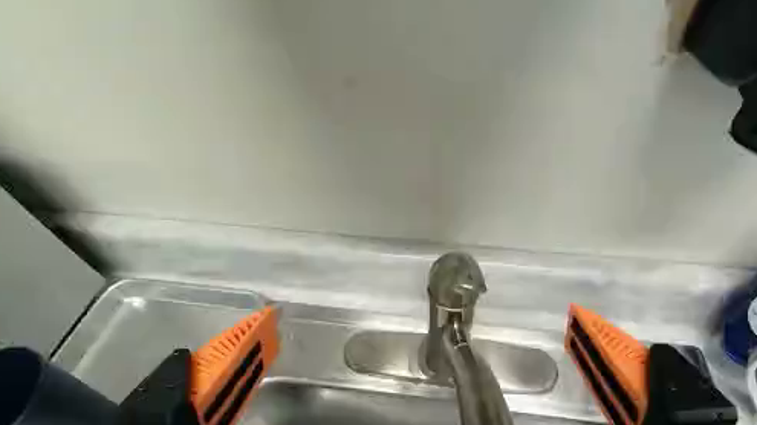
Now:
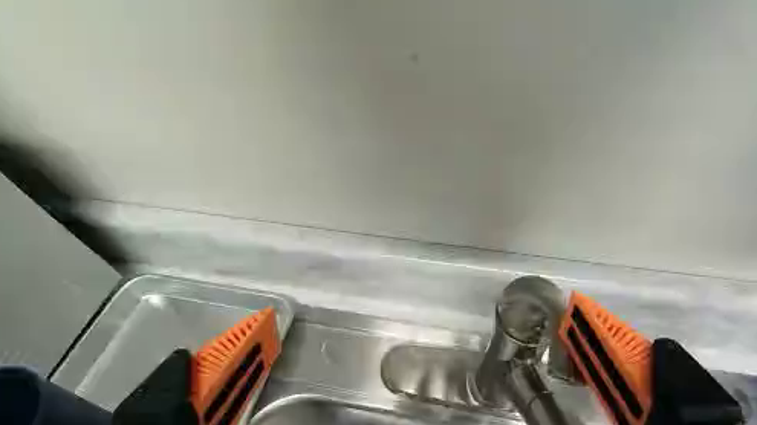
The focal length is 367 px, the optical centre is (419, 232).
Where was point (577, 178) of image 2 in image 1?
[492, 176]
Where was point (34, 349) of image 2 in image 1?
[27, 345]
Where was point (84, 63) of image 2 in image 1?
[77, 92]
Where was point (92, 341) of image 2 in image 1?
[79, 340]
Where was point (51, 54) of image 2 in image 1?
[47, 85]
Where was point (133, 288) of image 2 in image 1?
[117, 291]
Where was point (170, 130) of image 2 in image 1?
[151, 147]
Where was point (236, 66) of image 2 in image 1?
[206, 92]
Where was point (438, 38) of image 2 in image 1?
[365, 69]
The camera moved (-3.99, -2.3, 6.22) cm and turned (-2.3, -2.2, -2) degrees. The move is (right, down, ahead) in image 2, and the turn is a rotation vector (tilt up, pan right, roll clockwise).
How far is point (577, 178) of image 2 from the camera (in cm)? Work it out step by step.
Match in image 1: (492, 176)
Lens distortion: small
With the camera's turn undone = (492, 176) rotated by (2.3, 2.2, 2) degrees = (510, 163)
Parallax in x = 510 - 577 = -67 px
Pixels from centre = 510 - 419 = 91 px
Depth = (focal length · move right - pixels from centre · move ahead) / parallax = (367 · (-3.99) - 91 · 6.22) / (-67) = (-1464.33 - 566.02) / (-67) = -2030.35 / (-67) = 30.3 cm
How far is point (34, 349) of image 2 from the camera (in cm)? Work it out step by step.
Match in image 1: (27, 345)
Lens distortion: too large to triangulate
Depth ≈ 36.4 cm
